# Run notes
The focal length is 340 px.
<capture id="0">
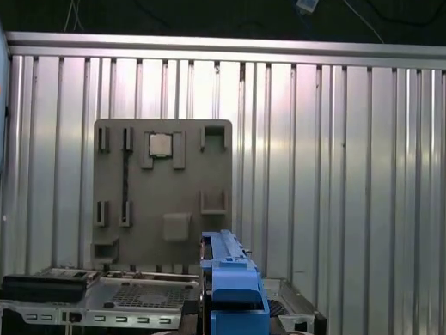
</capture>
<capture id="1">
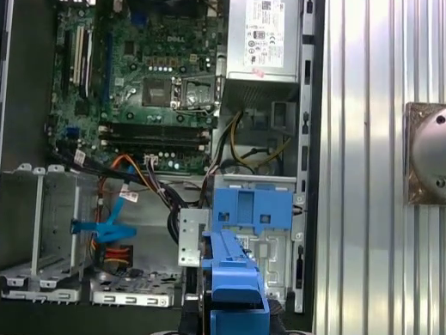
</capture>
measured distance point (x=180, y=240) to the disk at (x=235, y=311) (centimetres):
23.7
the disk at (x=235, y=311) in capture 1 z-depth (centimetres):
12.1
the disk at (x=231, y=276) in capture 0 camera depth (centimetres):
12.9
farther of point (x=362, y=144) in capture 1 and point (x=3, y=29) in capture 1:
point (x=362, y=144) in capture 1
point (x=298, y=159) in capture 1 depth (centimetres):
36.3
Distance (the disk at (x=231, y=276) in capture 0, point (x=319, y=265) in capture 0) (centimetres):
43.7
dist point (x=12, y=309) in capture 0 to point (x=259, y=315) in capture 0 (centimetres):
32.1
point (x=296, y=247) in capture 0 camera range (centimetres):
52.6
